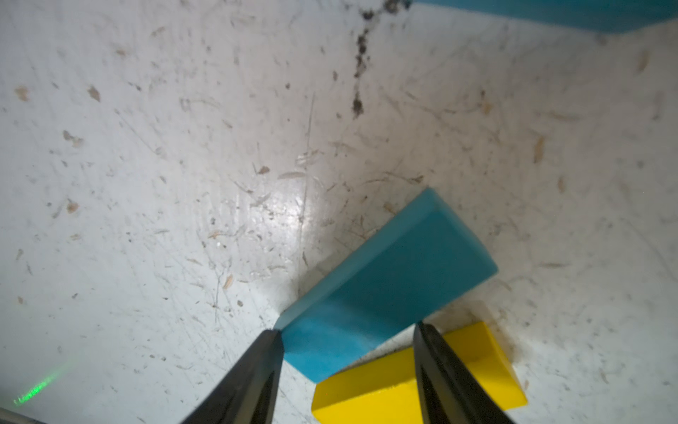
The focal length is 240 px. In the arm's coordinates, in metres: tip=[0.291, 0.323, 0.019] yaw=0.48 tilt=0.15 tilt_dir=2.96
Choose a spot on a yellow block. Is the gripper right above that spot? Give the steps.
Yellow block: pixel (370, 393)
Where the gripper would land: (341, 339)
Gap right in the image: about 0.014 m
Gap up in the image: about -0.029 m
Image right, in the arm's axes = (cos(yaw), sin(yaw)) = (cos(0.48), sin(0.48)) = (0.887, 0.462)
Image up, in the arm's axes = (-sin(yaw), cos(yaw)) = (-0.462, 0.887)
Move = gap right * image right + gap up * image up = 0.014 * (0.887, 0.462) + (-0.029) * (-0.462, 0.887) = (0.026, -0.019) m
New position = tip + move = (0.291, 0.323) + (0.026, -0.019) = (0.317, 0.304) m
Length of the move = sqrt(0.026^2 + (-0.019)^2) = 0.032 m
Lined up (within 0.02 m)? 0.032 >= 0.02, so no
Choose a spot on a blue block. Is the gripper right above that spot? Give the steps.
Blue block: pixel (361, 306)
Where the gripper would land: (341, 339)
Gap right in the image: about 0.008 m
Gap up in the image: about 0.017 m
Image right, in the arm's axes = (cos(yaw), sin(yaw)) = (cos(0.48), sin(0.48)) = (0.887, 0.462)
Image up, in the arm's axes = (-sin(yaw), cos(yaw)) = (-0.462, 0.887)
Move = gap right * image right + gap up * image up = 0.008 * (0.887, 0.462) + 0.017 * (-0.462, 0.887) = (-0.001, 0.019) m
New position = tip + move = (0.291, 0.323) + (-0.001, 0.019) = (0.290, 0.342) m
Length of the move = sqrt((-0.001)^2 + 0.019^2) = 0.019 m
Lined up (within 0.02 m)? 0.019 < 0.02, so yes
